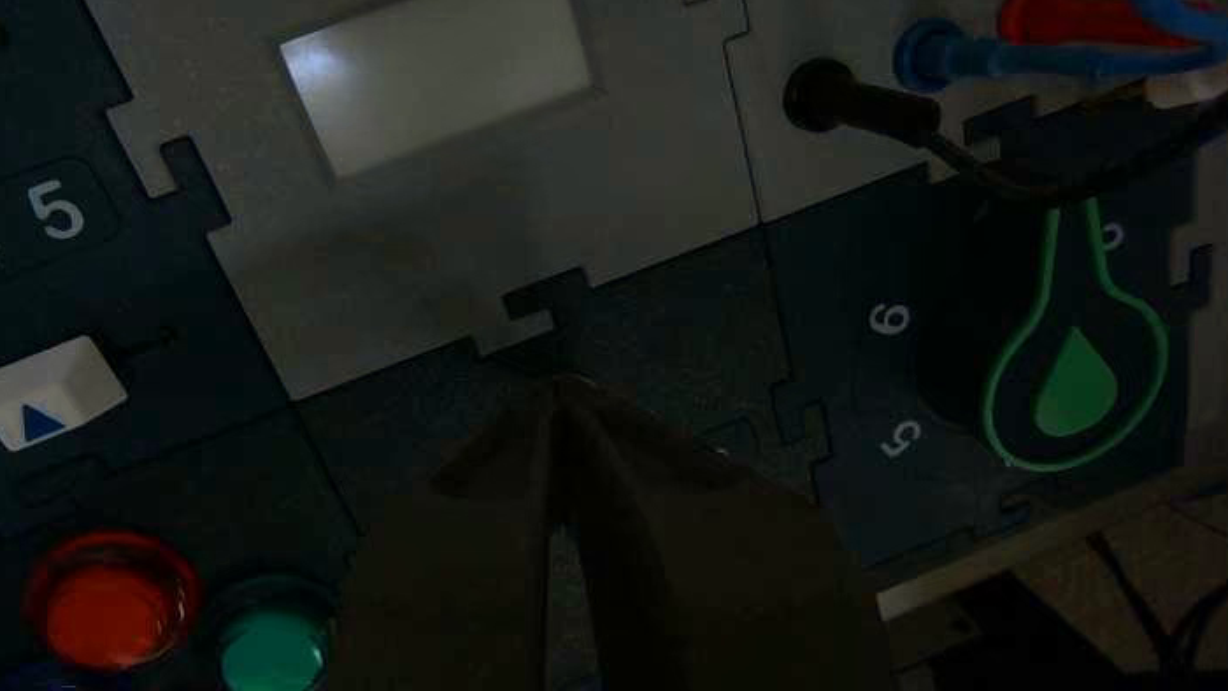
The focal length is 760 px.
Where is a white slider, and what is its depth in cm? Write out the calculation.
Position in the image: (51, 391)
Edge pixels: (33, 355), (65, 433)
Size in pixels = √((65 - 33)² + (433 - 355)²) = 84 px
Real size ≈ 1.4 cm
Distance = focal length × real size / size in pixels = 760 × 1.4 / 84 = 12.7 cm
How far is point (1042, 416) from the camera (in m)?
0.149
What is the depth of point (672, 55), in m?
0.132
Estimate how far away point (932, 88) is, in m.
0.140
